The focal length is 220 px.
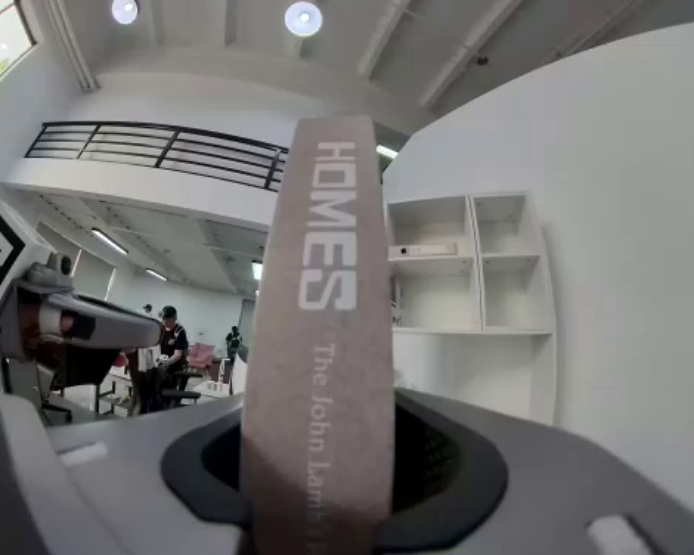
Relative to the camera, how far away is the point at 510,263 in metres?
0.879

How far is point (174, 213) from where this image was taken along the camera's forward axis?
2.213 metres

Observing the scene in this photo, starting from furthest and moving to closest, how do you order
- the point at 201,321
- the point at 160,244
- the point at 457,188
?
the point at 201,321
the point at 160,244
the point at 457,188

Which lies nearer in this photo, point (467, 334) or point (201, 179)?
point (467, 334)

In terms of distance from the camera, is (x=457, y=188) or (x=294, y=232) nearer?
(x=294, y=232)

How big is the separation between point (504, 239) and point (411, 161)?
1835mm

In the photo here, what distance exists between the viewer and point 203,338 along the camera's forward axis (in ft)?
18.624

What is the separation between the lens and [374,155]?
0.116m

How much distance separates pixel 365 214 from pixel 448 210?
115.7cm

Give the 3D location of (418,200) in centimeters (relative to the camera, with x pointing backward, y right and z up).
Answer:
(-105.2, 35.6, 38.3)

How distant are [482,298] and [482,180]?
91.4 centimetres

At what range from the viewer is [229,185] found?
227.5 cm

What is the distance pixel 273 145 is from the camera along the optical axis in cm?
275.9

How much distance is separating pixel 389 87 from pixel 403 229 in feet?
12.065

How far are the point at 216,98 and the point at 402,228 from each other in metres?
3.548

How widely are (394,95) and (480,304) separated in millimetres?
4291

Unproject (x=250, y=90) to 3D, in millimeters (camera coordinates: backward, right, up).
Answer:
(-2658, -1443, 2890)

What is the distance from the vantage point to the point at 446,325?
106.8 cm

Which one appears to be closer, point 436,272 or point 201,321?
point 436,272

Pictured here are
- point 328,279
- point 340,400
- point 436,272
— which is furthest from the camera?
point 436,272

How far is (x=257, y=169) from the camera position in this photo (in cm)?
268.4

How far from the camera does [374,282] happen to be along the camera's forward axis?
0.085 m

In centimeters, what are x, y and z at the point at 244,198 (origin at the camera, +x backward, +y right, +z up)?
(-232.2, -116.4, 91.1)
